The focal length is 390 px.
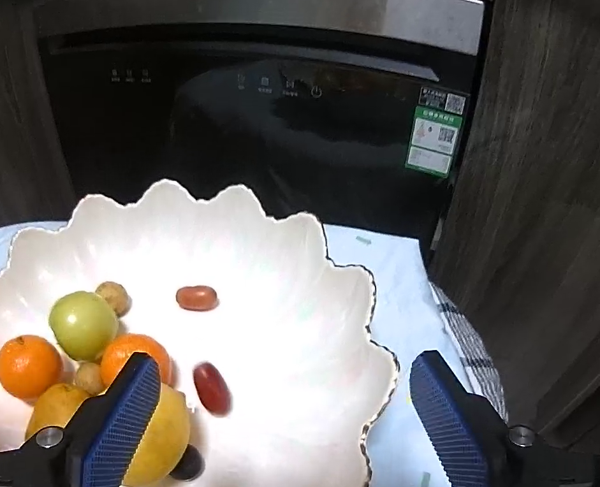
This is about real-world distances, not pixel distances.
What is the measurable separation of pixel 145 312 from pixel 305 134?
240 mm

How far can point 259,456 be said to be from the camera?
198 millimetres

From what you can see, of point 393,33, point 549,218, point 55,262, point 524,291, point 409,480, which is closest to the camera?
point 409,480

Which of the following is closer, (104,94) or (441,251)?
(441,251)

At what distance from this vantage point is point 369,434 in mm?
214

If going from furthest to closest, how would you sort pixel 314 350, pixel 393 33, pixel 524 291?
pixel 524 291 > pixel 393 33 > pixel 314 350

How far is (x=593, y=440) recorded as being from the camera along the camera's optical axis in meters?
0.405

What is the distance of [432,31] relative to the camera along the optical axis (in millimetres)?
286

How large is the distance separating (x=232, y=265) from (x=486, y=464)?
0.782 feet

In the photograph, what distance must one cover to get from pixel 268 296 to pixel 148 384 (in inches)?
6.79

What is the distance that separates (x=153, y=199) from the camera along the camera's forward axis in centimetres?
29.2

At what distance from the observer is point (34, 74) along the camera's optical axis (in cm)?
47.5

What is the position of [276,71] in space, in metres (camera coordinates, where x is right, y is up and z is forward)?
(-0.022, 0.171, 0.365)

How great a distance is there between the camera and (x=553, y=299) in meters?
0.395

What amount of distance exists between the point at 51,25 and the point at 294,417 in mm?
574

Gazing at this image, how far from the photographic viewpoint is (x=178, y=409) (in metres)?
0.177

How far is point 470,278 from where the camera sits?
428mm

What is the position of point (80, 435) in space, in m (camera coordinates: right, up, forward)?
(-0.048, -0.042, 0.069)

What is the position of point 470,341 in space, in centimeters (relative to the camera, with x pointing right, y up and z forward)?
(13.1, -7.4, 27.4)

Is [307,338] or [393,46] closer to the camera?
[307,338]

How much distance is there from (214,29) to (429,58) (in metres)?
0.217

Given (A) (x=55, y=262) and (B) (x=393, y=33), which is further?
(B) (x=393, y=33)

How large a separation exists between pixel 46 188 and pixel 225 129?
0.405 m
